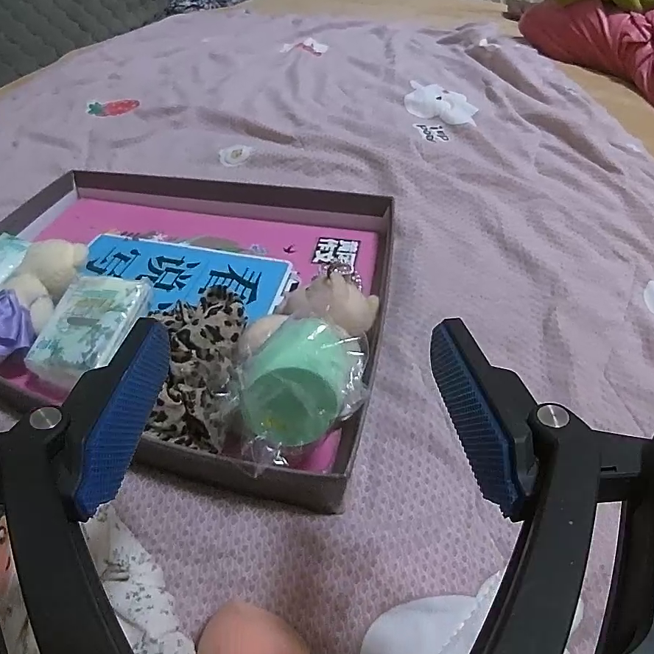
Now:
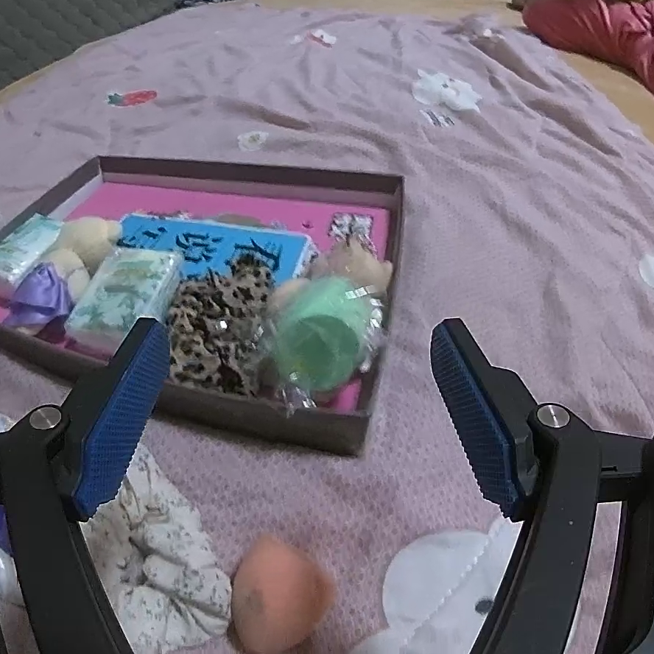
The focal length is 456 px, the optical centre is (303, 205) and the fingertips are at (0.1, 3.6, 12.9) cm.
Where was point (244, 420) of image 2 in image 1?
[211, 473]
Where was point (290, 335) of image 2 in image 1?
[259, 389]
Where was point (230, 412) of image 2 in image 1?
[196, 464]
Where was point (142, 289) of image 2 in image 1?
[105, 323]
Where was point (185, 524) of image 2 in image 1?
[146, 584]
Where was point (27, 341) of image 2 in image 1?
out of view
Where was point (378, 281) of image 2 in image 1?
[361, 321]
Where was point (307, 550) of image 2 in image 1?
[277, 613]
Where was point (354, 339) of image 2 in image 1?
[331, 394]
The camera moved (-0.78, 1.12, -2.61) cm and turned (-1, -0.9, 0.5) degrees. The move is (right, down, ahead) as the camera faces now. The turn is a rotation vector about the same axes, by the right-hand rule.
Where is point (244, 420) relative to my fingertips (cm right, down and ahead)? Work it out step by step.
Same point in image 1: (211, 473)
Lens distortion: too large to triangulate
Estimated depth ≈ 19.5 cm
Right of the camera ≈ -2.8 cm
Down from the camera ≈ 10.1 cm
From the fingertips = (right, down, depth) - fingertips = (-2.8, 10.1, 19.5) - (0.1, 3.6, 12.9) = (-2.9, 6.5, 6.6) cm
Between the fingers? no
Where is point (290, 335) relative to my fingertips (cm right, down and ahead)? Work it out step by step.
Same point in image 1: (259, 389)
Lens distortion: too large to triangulate
Estimated depth ≈ 18.8 cm
Right of the camera ≈ -0.6 cm
Down from the camera ≈ 5.5 cm
From the fingertips = (right, down, depth) - fingertips = (-0.6, 5.5, 18.8) - (0.1, 3.6, 12.9) = (-0.7, 1.9, 5.9) cm
Between the fingers? no
